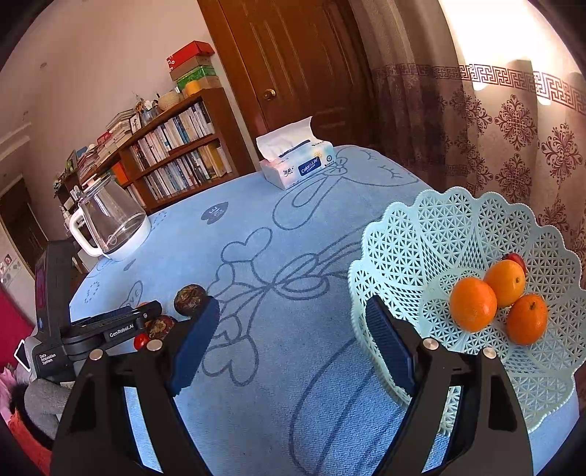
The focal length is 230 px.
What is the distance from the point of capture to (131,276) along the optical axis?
344mm

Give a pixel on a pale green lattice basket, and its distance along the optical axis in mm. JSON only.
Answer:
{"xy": [439, 234], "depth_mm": 185}

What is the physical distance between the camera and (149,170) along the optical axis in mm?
1248

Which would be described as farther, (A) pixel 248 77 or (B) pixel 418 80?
(A) pixel 248 77

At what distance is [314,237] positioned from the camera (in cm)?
27.5

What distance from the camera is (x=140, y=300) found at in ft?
0.94

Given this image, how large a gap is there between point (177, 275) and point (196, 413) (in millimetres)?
210

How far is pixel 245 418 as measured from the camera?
5.15 inches

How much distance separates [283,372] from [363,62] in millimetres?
1378

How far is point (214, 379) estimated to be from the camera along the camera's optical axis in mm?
165

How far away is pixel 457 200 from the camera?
0.18m

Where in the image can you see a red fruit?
(516, 259)

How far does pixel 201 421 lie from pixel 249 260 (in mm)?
196

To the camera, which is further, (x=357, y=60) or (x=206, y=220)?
(x=357, y=60)

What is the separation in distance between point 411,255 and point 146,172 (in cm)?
162.2

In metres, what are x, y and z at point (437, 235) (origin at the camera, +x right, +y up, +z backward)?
(0.142, 0.004, -0.186)

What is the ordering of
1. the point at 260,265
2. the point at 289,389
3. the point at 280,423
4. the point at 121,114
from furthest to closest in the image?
the point at 121,114 > the point at 260,265 > the point at 289,389 > the point at 280,423

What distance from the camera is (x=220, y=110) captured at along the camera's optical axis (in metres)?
1.07

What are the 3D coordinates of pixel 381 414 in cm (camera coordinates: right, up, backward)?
(6.1, -11.7, -10.8)
